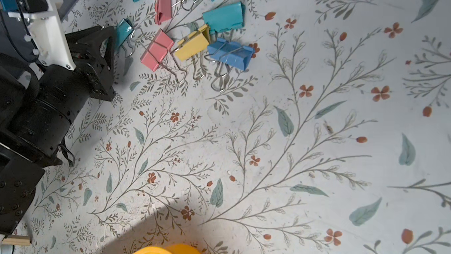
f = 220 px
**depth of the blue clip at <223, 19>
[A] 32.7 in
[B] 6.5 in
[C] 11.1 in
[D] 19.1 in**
[C] 11.1 in

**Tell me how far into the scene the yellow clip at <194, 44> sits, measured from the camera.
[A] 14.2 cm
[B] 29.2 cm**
[B] 29.2 cm

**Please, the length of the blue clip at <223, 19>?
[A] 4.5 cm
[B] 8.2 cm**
[A] 4.5 cm

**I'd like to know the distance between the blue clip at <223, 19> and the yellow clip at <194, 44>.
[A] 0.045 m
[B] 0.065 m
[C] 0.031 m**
[A] 0.045 m

